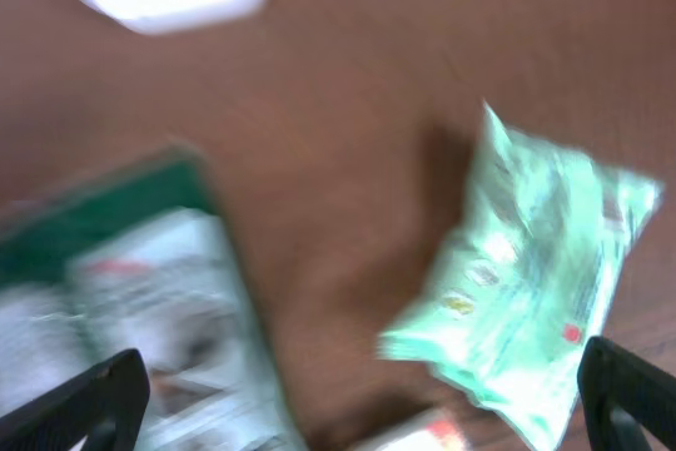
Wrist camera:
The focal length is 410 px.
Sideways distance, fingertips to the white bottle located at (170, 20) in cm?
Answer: Left: 10.9 centimeters.
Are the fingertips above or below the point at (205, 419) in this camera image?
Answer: Above.
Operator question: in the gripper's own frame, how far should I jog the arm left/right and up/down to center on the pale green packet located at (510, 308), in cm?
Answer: Right: 6.3 centimeters, down: 2.9 centimeters.
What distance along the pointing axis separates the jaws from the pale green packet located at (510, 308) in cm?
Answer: 6.0 centimeters.
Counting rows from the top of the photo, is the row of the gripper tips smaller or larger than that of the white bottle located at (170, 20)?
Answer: Larger.
